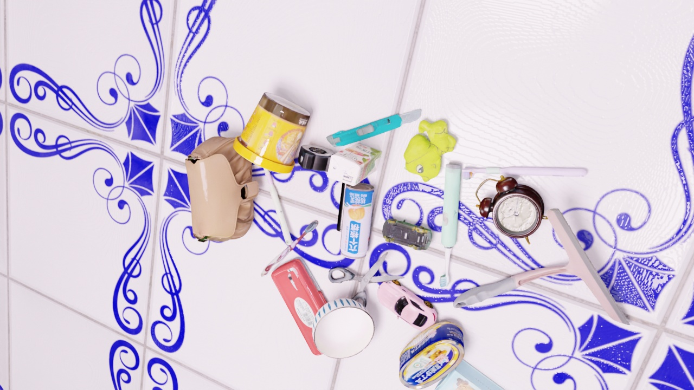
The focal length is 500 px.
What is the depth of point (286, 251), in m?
1.004
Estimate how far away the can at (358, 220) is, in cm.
91.7
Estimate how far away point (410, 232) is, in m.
0.875
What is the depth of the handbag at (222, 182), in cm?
96.0
